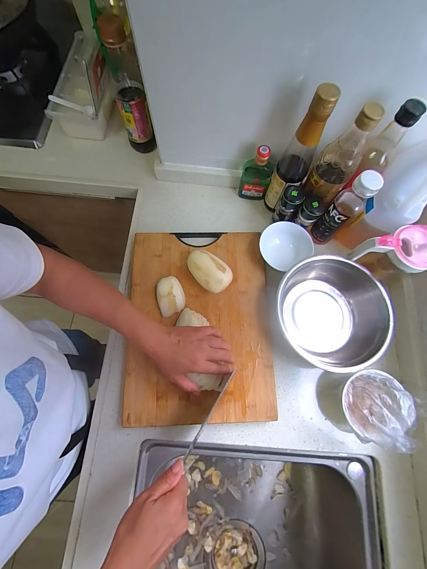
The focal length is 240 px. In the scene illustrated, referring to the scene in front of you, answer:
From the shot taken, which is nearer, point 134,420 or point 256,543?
point 134,420

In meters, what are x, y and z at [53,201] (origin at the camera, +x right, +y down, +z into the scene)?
(-0.477, -0.246, 0.715)

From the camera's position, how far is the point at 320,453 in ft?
1.473

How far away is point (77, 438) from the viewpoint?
40.1cm

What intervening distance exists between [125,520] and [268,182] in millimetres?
611

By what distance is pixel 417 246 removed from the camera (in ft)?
1.363

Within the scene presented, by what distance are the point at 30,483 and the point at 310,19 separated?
24.69 inches

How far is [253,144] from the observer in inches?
19.71

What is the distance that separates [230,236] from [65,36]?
0.926 meters

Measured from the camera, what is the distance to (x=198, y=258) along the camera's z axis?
1.512ft

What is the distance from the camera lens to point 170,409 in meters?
0.431

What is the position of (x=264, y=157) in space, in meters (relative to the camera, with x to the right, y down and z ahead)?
(0.100, -0.248, 0.469)

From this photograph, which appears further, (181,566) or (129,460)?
(181,566)

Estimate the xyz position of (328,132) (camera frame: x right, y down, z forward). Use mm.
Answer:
(243, -322, 507)

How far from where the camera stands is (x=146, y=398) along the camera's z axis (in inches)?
17.25

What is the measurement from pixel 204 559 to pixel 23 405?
629 millimetres

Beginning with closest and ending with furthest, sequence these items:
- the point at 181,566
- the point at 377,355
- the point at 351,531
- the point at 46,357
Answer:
the point at 46,357
the point at 377,355
the point at 181,566
the point at 351,531

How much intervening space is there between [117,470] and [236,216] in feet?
1.833

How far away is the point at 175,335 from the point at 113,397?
0.185 m

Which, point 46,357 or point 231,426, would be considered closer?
point 46,357

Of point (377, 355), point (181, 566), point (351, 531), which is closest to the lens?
point (377, 355)

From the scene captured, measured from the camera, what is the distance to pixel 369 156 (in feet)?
1.415

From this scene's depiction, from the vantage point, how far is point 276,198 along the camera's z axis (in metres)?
0.530
